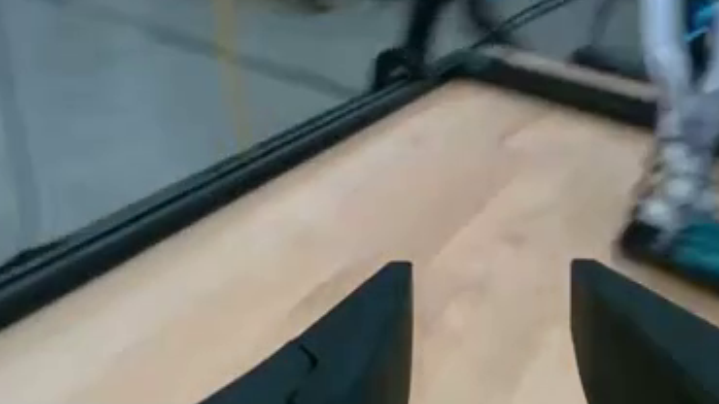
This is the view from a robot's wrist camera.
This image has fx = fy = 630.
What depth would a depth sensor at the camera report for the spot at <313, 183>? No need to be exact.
53 centimeters.
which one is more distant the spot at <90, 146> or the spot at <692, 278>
The spot at <90, 146>.
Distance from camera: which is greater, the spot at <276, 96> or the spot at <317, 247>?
The spot at <276, 96>.
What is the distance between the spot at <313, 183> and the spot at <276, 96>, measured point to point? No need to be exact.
252 centimeters.
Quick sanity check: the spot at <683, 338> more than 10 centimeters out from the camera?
No.
